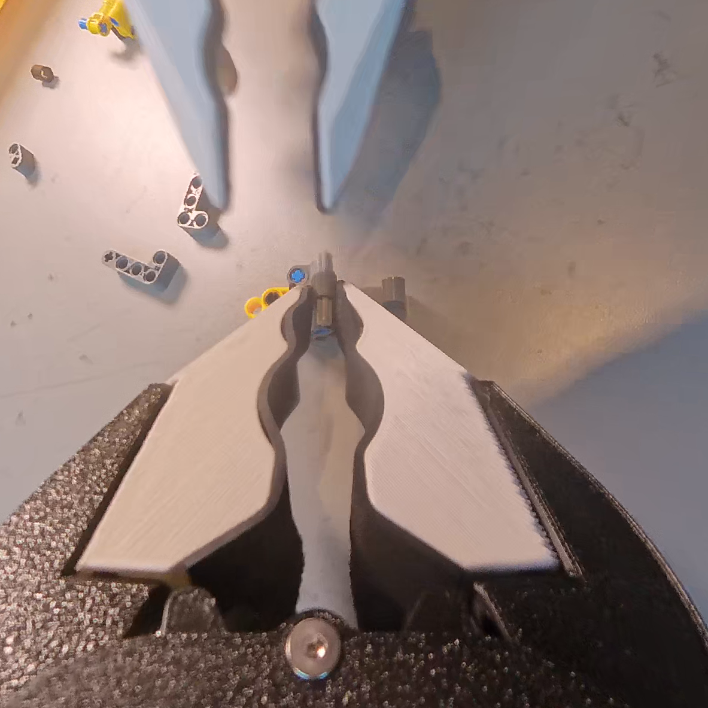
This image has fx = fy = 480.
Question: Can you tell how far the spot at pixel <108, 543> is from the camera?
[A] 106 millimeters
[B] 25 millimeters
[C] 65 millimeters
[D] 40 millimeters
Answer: C

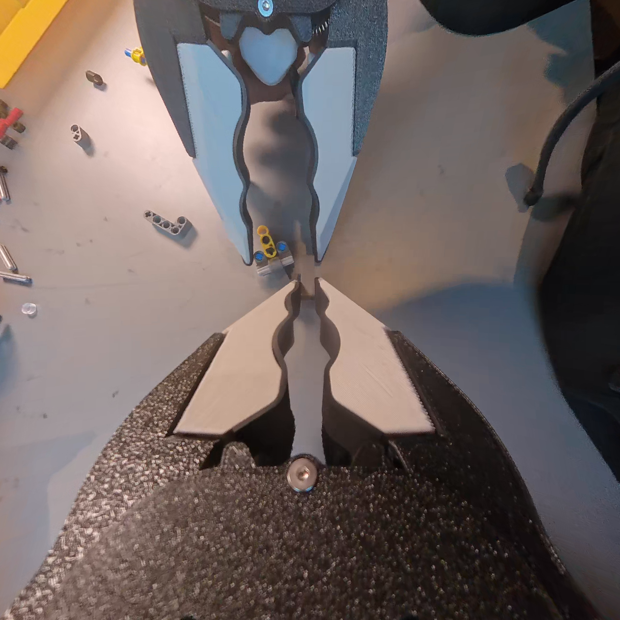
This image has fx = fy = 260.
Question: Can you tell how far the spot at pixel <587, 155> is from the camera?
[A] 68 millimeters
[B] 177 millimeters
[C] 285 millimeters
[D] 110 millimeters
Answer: B

